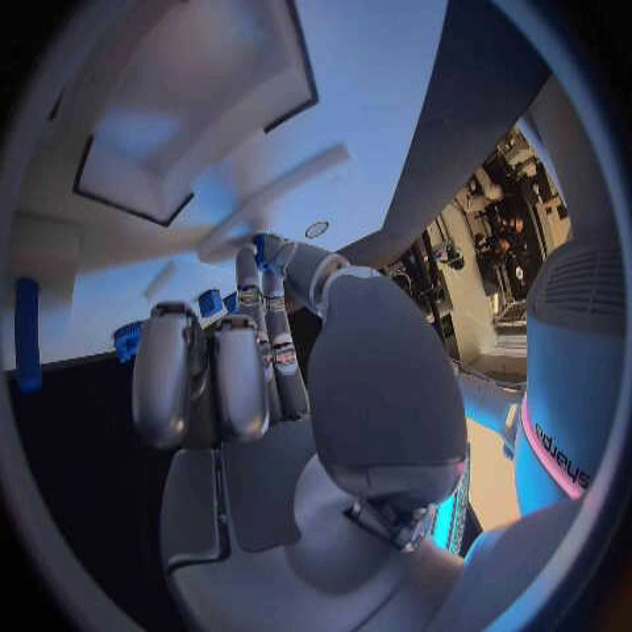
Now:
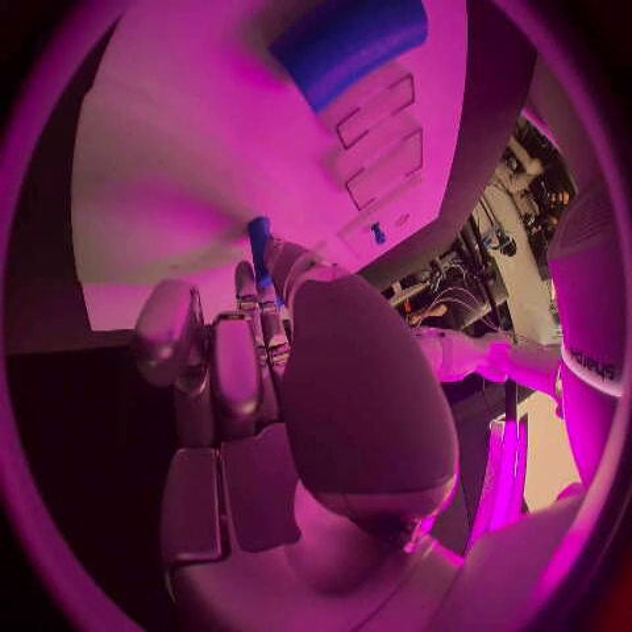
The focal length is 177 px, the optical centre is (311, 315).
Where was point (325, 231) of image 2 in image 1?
[164, 253]
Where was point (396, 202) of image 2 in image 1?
[296, 198]
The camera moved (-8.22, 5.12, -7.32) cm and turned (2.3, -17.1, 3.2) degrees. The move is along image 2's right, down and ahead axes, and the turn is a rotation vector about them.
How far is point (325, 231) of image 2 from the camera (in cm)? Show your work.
Same point in image 1: (164, 253)
Lens distortion: too large to triangulate
Depth ≈ 18.6 cm
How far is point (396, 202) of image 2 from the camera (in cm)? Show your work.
Same point in image 1: (296, 198)
Lens distortion: too large to triangulate
Depth ≈ 17.7 cm
